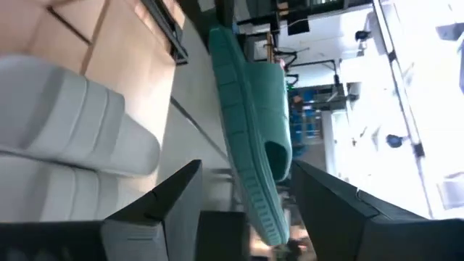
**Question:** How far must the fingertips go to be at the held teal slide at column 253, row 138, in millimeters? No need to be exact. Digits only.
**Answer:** 62

